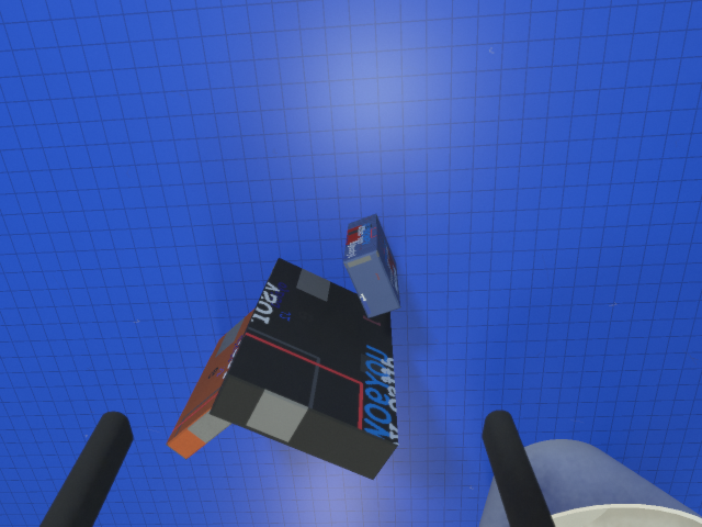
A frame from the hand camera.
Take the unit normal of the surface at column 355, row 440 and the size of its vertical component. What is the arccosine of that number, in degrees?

0

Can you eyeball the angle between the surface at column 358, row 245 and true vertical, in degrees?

0

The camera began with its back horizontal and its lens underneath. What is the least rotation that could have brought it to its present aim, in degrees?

24

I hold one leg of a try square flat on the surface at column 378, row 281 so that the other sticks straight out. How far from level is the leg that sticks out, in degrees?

90

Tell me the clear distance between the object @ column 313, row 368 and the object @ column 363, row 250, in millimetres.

16

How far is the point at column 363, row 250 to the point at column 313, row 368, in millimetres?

60

